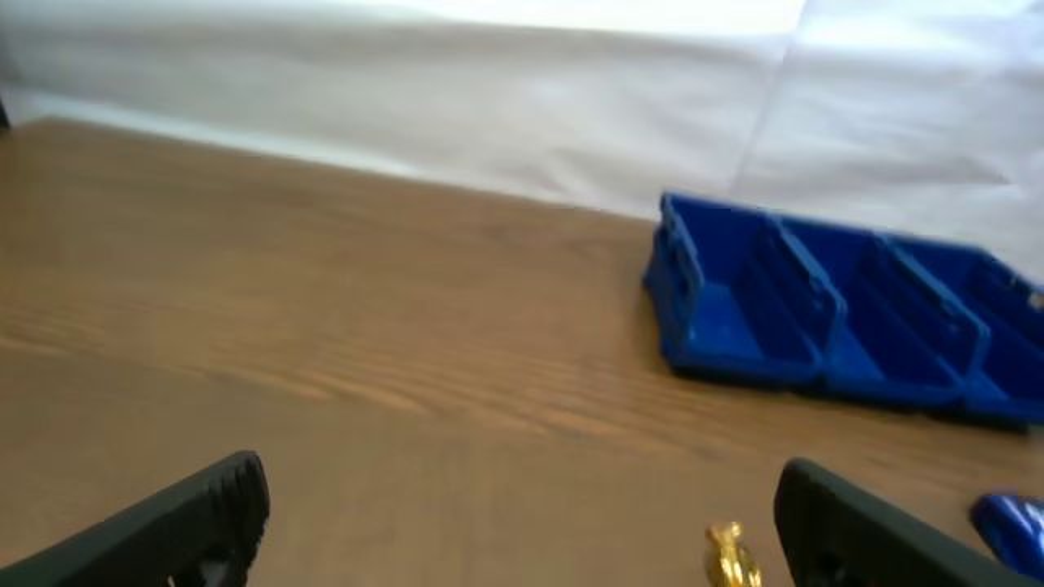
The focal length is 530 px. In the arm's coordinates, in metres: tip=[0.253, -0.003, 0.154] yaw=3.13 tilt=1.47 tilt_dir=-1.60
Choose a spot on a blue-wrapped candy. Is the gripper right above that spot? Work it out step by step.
Blue-wrapped candy: pixel (1010, 525)
Spot straight below the gripper: below the image
Offset right in the image ≈ 0.294 m
Offset up in the image ≈ 0.131 m
Image right, in the arm's axes = (cos(yaw), sin(yaw)) = (cos(3.13), sin(3.13)) = (-1.000, 0.012)
Image up, in the arm's axes = (-sin(yaw), cos(yaw)) = (-0.012, -1.000)
Move = offset right × image right + offset up × image up = 0.294 × (-1.000, 0.012) + 0.131 × (-0.012, -1.000) = (-0.296, -0.127) m
Target = tip + move = (0.253, -0.003) + (-0.296, -0.127) = (-0.043, -0.130) m
Distance to move = √((-0.296)² + (-0.127)²) = 0.322 m
Lined up (within 0.02 m)? 0.322 ≥ 0.02, so no
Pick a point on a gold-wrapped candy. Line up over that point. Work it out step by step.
Gold-wrapped candy: pixel (729, 560)
Spot straight below the gripper: below the image
Offset right in the image ≈ 0.129 m
Offset up in the image ≈ 0.093 m
Image right, in the arm's axes = (cos(yaw), sin(yaw)) = (cos(3.13), sin(3.13)) = (-1.000, 0.012)
Image up, in the arm's axes = (-sin(yaw), cos(yaw)) = (-0.012, -1.000)
Move = offset right × image right + offset up × image up = 0.129 × (-1.000, 0.012) + 0.093 × (-0.012, -1.000) = (-0.130, -0.091) m
Target = tip + move = (0.253, -0.003) + (-0.130, -0.091) = (0.123, -0.094) m
Distance to move = √((-0.130)² + (-0.091)²) = 0.159 m
Lined up to begin with (within 0.02 m)? 0.159 ≥ 0.02, so no
